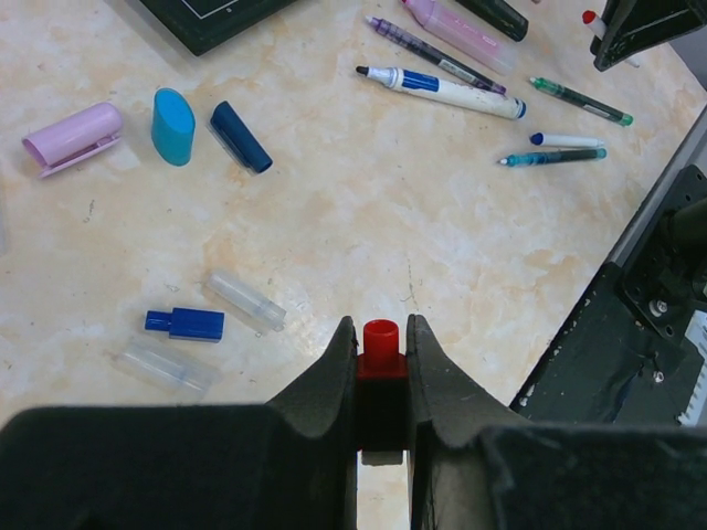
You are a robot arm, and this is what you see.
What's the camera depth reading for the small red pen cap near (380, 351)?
11.8 cm.
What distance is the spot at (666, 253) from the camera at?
37.7 cm.
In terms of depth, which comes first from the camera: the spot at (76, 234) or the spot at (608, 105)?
The spot at (76, 234).
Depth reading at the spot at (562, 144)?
37.6 cm.
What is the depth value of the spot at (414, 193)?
30.9 cm.
